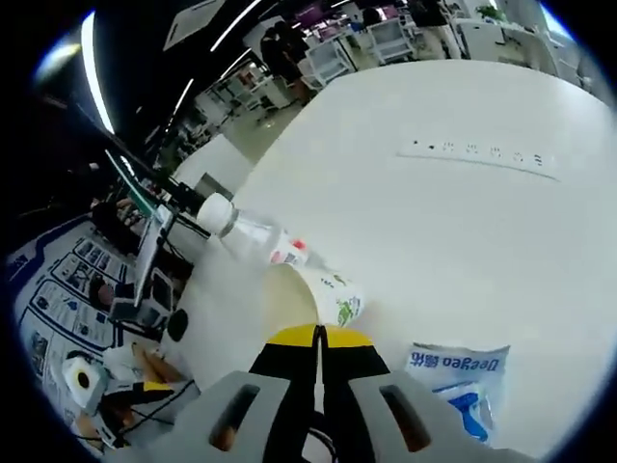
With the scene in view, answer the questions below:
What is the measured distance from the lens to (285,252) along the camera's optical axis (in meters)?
0.193

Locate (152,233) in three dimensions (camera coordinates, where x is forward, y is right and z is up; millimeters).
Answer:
(449, -484, 5)

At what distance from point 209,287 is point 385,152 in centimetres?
46.8

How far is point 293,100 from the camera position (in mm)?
3338

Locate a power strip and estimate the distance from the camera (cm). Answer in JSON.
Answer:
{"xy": [477, 152], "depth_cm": 22.8}

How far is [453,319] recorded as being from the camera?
0.162m

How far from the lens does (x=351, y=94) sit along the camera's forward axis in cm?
55.5

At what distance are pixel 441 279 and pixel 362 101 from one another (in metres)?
0.525

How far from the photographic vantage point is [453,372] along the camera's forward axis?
0.126 m

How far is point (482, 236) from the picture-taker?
7.14 inches

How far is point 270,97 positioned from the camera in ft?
10.964

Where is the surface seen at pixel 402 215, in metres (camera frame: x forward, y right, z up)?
(0.256, 0.112, 0.027)

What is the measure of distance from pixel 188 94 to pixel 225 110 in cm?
114.5

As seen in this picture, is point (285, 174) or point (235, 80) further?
point (235, 80)

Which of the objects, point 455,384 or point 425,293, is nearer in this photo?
point 455,384

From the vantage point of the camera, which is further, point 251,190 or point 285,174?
point 251,190

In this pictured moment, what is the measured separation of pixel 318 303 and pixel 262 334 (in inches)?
7.99

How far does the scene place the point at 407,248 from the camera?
0.231 m
